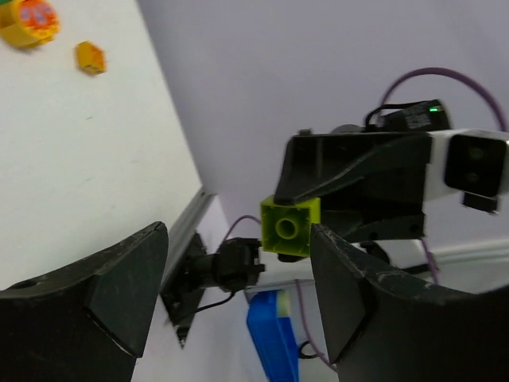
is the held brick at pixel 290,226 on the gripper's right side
Yes
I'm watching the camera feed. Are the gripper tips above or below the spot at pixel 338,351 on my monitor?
Above
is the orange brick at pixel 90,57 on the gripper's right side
No
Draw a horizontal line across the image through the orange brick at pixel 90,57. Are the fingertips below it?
Yes
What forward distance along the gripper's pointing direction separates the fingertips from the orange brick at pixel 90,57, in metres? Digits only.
0.324
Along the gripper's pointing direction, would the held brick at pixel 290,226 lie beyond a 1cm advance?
Yes
